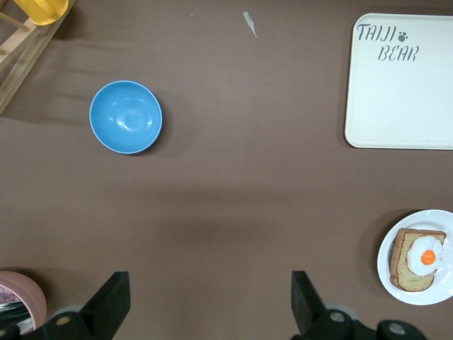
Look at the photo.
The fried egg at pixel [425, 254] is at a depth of 58 cm.
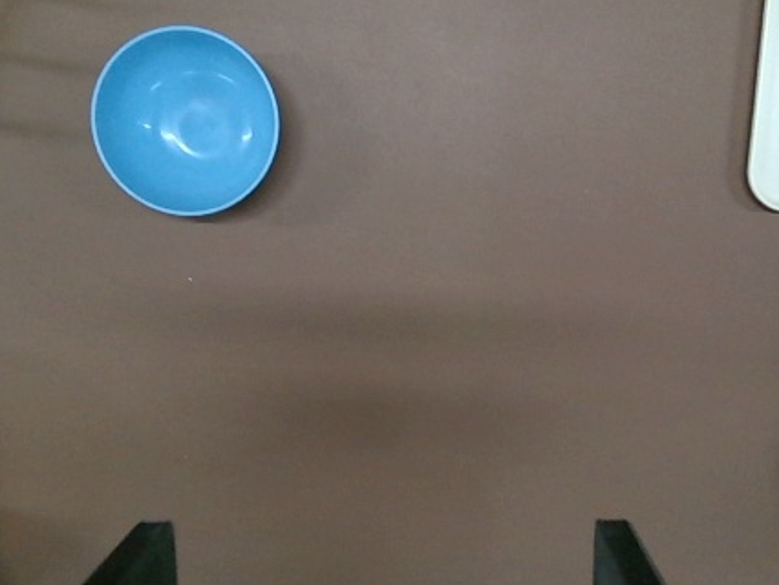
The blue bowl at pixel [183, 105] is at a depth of 54 cm.
